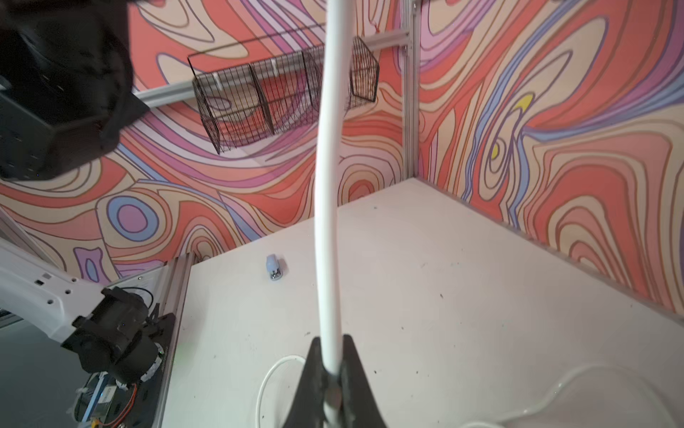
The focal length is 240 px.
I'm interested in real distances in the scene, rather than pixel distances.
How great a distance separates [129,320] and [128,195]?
1.101 feet

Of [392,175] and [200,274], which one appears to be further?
[392,175]

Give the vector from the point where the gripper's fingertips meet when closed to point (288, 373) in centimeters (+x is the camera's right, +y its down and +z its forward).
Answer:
(-6.4, 17.8, 27.2)

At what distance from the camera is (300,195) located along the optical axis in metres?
0.730

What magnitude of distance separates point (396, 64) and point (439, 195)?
1.181ft

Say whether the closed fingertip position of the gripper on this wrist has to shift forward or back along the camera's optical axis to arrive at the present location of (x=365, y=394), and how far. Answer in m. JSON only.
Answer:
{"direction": "back", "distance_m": 0.030}

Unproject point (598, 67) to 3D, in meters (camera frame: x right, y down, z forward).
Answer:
(0.406, -0.206, 0.361)

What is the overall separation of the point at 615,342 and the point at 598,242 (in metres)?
0.173

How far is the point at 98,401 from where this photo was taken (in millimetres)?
369

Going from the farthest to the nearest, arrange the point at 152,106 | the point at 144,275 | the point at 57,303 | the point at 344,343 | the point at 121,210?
the point at 144,275
the point at 121,210
the point at 152,106
the point at 57,303
the point at 344,343

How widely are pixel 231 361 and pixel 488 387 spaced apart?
381 mm

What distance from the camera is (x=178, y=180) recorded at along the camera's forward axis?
59.4cm

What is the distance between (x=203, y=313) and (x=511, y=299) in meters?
0.572

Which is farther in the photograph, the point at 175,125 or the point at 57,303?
the point at 175,125

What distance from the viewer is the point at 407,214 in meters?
0.632

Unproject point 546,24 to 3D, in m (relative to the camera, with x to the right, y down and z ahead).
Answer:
(0.361, -0.294, 0.399)

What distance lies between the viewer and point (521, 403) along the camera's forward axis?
0.947 ft

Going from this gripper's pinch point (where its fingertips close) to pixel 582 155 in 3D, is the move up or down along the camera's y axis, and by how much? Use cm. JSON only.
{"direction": "up", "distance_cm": 14.2}

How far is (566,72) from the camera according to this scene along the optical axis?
0.396m

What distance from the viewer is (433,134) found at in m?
0.695

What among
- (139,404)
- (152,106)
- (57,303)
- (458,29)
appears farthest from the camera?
(458,29)

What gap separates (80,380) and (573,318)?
0.817 m

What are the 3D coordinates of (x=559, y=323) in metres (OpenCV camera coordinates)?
(0.338, 0.151, 0.352)

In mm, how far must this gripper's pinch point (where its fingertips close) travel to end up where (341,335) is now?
13

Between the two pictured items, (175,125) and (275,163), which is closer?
(175,125)

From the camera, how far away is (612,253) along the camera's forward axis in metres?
0.404

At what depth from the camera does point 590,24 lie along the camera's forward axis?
35.6 cm
